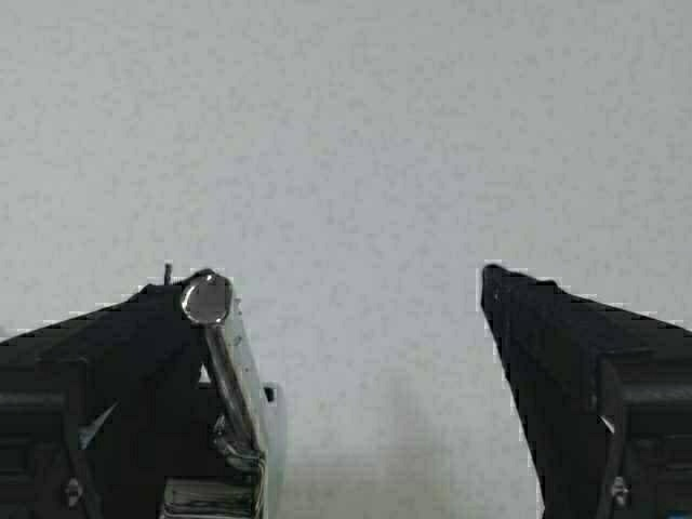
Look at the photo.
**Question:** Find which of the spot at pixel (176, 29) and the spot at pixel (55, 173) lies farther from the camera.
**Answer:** Farther: the spot at pixel (176, 29)

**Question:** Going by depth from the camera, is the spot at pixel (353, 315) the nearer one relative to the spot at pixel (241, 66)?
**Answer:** Yes

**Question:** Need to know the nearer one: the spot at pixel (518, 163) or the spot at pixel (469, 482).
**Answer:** The spot at pixel (469, 482).

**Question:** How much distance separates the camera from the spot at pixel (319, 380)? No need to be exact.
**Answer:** 38 cm or so.

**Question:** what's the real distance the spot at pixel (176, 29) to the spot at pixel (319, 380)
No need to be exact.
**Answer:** About 30 cm, straight-line.

